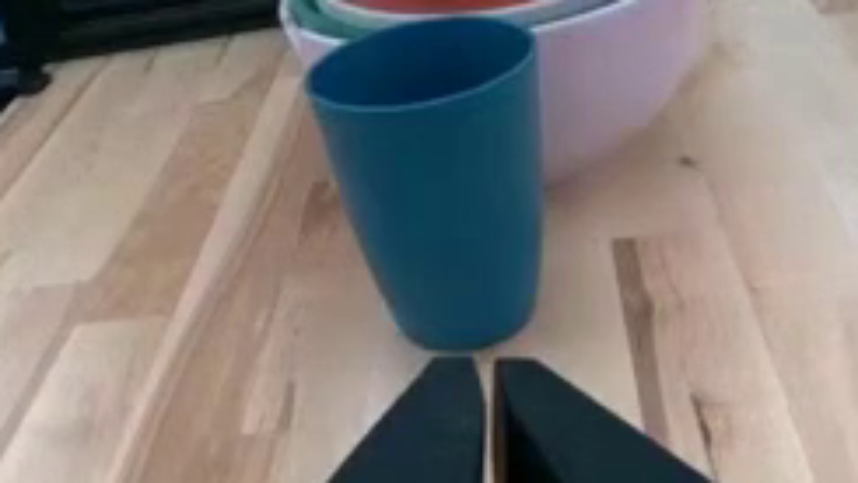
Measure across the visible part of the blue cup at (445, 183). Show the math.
Actual span: about 6.7 cm
Edge pixels: (340, 187), (540, 181)
Apparent span = sqrt((540 - 340)^2 + (187 - 181)^2) = 200 px
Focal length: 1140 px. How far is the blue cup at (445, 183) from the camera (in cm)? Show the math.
Distance from the camera = focal length * actual span / apparent span = 1140 * 6.7 / 200 = 38.2 cm
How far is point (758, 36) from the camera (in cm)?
60.1
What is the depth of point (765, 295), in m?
0.399
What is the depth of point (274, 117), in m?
0.632
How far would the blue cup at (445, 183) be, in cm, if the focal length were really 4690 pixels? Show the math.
Distance from the camera = focal length * actual span / apparent span = 4690 * 6.7 / 200 = 157.1 cm
